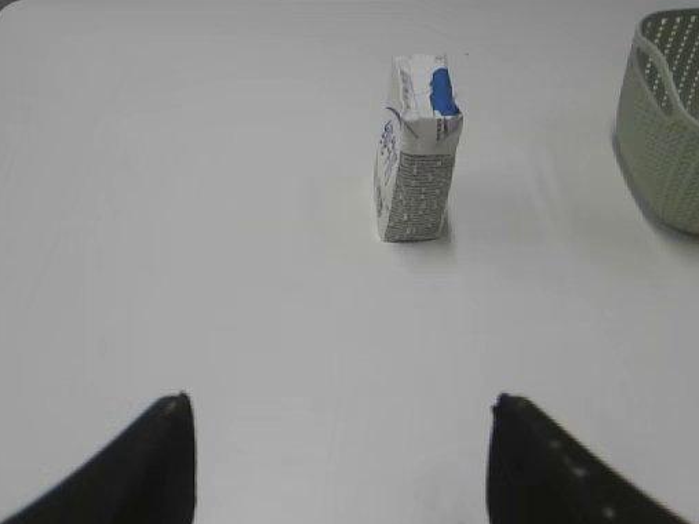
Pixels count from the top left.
For alignment with the basket at column 688, row 170, would you move the gripper left or right?
right

What's the approach distance from the fingertips to the basket at column 688, row 170?
12.7 in

